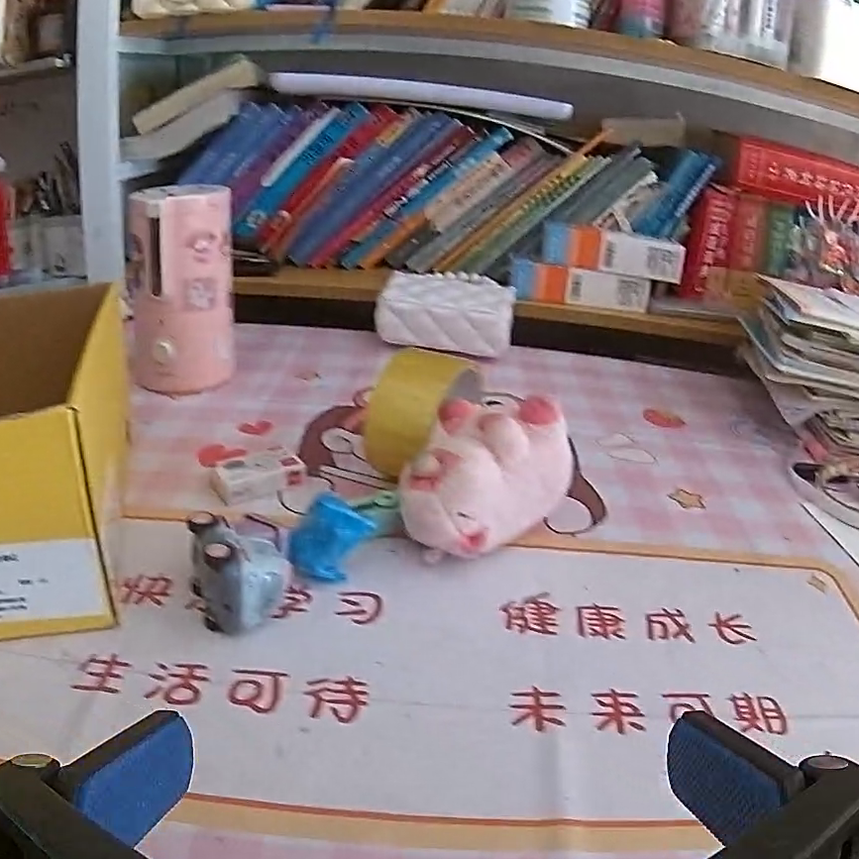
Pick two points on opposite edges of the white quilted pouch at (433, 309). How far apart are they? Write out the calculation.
Physical size ≈ 12.4 cm
Endpoints: (377, 300), (513, 322)
Size in the image = √((513 - 377)² + (322 - 300)²) = 138 px
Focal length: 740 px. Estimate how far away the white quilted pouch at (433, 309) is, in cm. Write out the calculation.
Distance = focal length × physical size / size in the image = 740 × 12.4 / 138 = 66.5 cm
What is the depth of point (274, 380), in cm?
59.6
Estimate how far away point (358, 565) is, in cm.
39.4
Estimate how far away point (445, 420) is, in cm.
41.7
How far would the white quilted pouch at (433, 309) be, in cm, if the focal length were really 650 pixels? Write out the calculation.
Distance = focal length × physical size / size in the image = 650 × 12.4 / 138 = 58.4 cm
